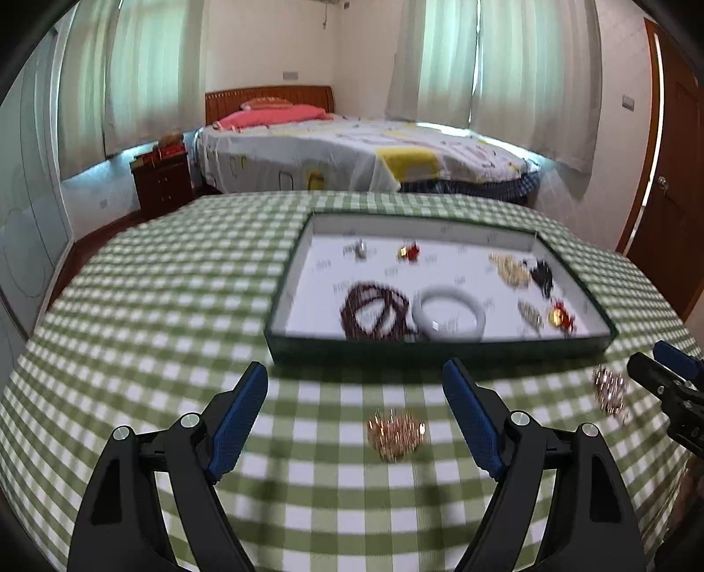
Of the surface at x=210, y=124 and the surface at x=511, y=321, which has the smaller depth?
Answer: The surface at x=511, y=321
depth from camera for the surface at x=579, y=241
Report lengths in centimetres.
Answer: 43.4 cm
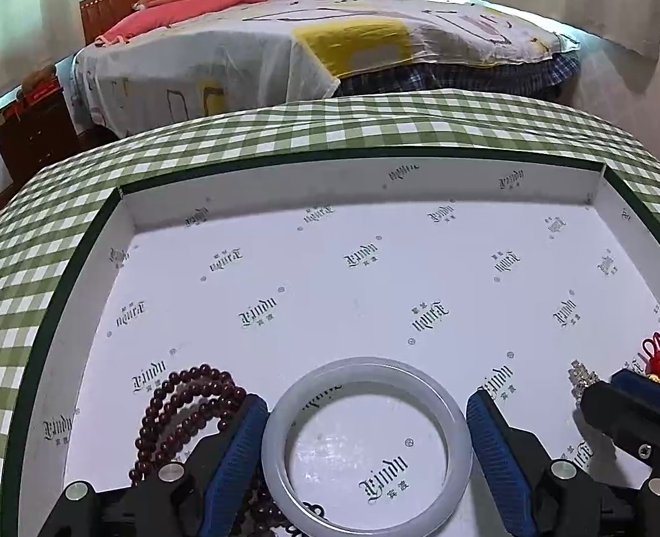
Of the surface at x=513, y=120 and the surface at x=635, y=318, which has the smaller depth?
Answer: The surface at x=635, y=318
depth from camera for the surface at x=226, y=130
Report lengths in centimetres.
Answer: 32.6 cm
